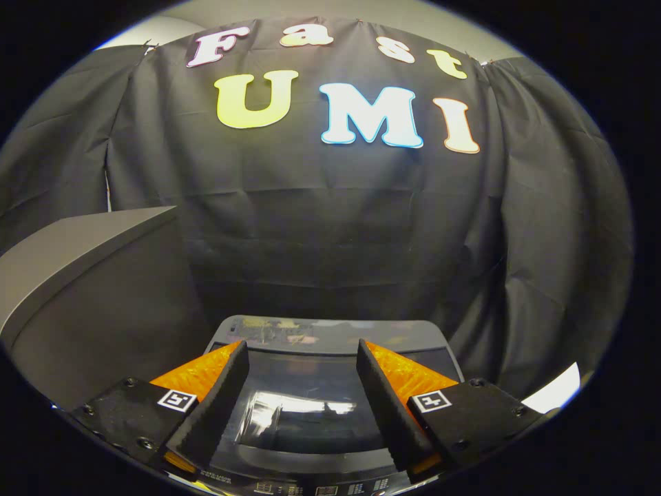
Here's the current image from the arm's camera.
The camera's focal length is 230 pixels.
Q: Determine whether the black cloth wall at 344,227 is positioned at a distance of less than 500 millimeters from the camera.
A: no
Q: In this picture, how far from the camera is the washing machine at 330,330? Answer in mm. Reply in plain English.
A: From where the picture was taken, the washing machine at 330,330 is about 314 millimeters away.
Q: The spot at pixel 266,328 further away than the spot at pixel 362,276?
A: no
